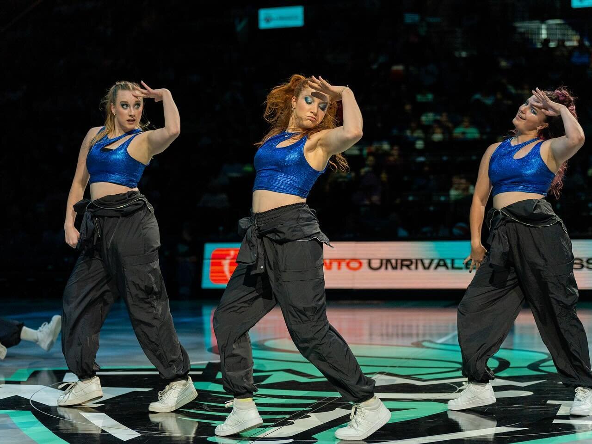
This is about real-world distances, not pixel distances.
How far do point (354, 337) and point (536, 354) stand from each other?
1774 millimetres

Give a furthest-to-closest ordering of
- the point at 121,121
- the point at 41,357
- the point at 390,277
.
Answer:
the point at 390,277 > the point at 41,357 > the point at 121,121

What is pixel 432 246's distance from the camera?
10811 mm

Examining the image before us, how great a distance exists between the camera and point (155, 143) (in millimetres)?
4173

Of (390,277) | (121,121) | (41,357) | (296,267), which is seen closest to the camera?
(296,267)

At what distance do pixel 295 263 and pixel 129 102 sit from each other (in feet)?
5.14

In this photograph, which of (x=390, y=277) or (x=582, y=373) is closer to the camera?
(x=582, y=373)

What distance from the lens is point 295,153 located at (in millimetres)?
3641

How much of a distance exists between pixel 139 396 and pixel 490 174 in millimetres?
2411

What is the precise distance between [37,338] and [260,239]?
3011mm

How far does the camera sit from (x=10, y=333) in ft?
19.4

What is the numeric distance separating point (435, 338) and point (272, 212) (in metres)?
3.90

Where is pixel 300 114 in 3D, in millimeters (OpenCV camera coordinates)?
(22, -527, 3739)

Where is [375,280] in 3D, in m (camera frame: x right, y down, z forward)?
(1.15, 0.84, 10.98)

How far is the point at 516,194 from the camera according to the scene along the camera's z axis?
4.14 meters

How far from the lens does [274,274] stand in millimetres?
3612

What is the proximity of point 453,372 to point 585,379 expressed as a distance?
136cm

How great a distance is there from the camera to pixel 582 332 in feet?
13.2

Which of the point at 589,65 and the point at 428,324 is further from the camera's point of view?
the point at 589,65

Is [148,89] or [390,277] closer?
[148,89]

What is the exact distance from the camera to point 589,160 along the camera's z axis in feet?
40.9

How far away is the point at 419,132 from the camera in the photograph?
13667mm

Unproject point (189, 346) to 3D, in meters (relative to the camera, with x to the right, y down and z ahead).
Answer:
(-0.94, 1.10, 6.66)
